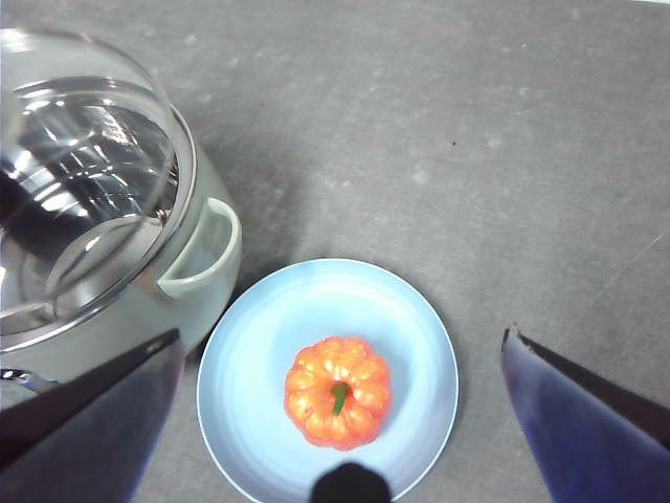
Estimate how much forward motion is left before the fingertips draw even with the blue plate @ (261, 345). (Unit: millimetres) 228
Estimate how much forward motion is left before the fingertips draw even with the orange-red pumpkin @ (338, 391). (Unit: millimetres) 149
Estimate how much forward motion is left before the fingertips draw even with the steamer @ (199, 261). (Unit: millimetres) 191
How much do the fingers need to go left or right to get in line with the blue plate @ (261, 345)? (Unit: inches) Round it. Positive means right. -3
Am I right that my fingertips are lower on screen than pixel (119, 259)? yes
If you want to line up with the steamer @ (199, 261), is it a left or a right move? left
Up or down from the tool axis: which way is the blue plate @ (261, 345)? down
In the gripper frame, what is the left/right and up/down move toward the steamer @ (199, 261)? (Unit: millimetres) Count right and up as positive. [-100, -55]
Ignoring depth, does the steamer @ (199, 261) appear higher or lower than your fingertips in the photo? higher
